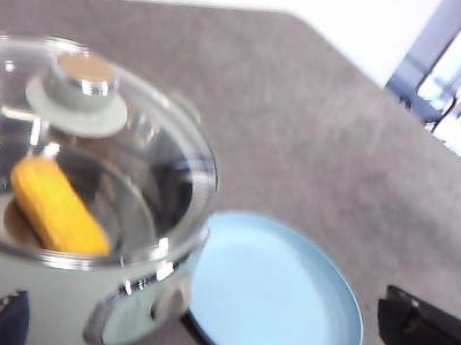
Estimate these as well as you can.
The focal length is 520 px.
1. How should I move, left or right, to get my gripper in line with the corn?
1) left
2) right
1
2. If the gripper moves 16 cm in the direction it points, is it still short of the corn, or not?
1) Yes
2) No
1
